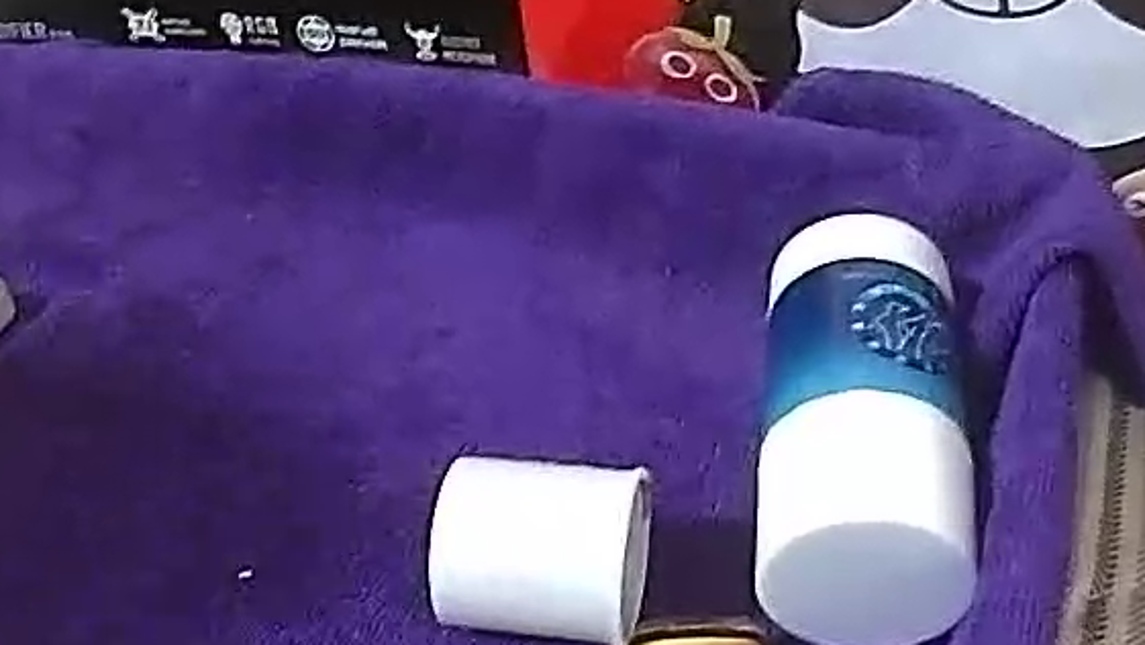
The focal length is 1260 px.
| camera-to-white cylinder near x=533, y=552 distance | 19 centimetres |
| the white cylinder near x=533, y=552 measured width | 3 centimetres |
